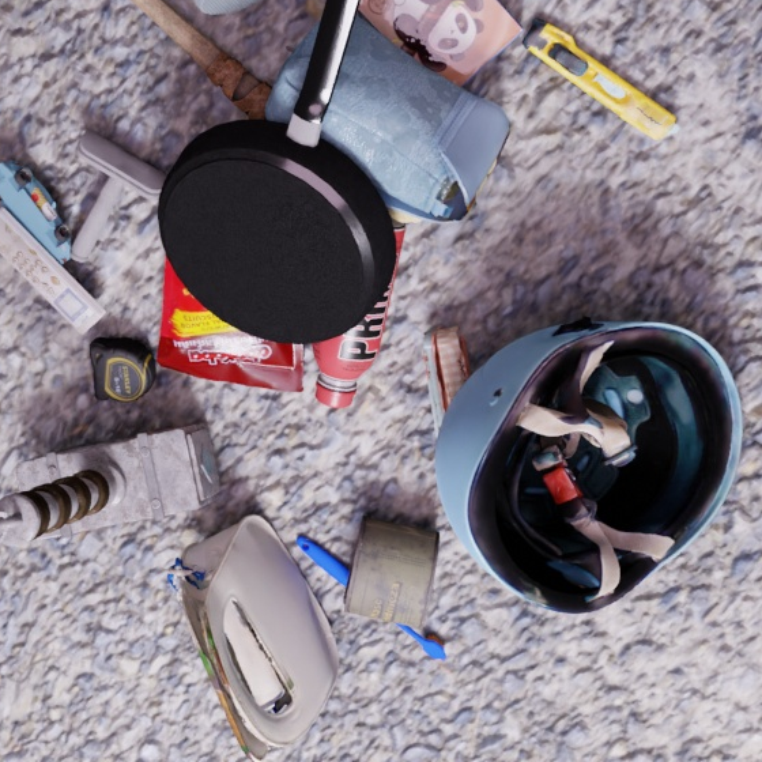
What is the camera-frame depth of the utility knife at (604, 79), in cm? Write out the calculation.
Edges: (530, 29), (670, 133)
True size across the line of sight ≈ 14.5 cm
Size in pixels = √((670 − 530)² + (133 − 29)²) = 174 px
Focal length ≈ 1250 px
Depth = focal length × true size ÷ size in pixels = 1250 × 14.5 ÷ 174 = 104.2 cm
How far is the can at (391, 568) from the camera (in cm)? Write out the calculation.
Edges: (402, 523), (382, 621)
True size across the line of sight ≈ 9.2 cm
Size in pixels = √((402 − 382)² + (621 − 523)²) = 100 px
Depth = focal length × true size ÷ size in pixels = 1250 × 9.2 ÷ 100 = 115.0 cm
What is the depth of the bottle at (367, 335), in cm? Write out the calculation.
Edges: (404, 230), (315, 396)
True size across the line of sight ≈ 16.7 cm
Size in pixels = √((404 − 315)² + (396 − 230)²) = 188 px
Depth = focal length × true size ÷ size in pixels = 1250 × 16.7 ÷ 188 = 111.0 cm
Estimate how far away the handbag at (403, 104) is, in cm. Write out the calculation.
Edges: (289, 54), (483, 183)
True size across the line of sight ≈ 18.8 cm
Size in pixels = √((483 − 289)² + (183 − 54)²) = 233 px
Depth = focal length × true size ÷ size in pixels = 1250 × 18.8 ÷ 233 = 100.9 cm
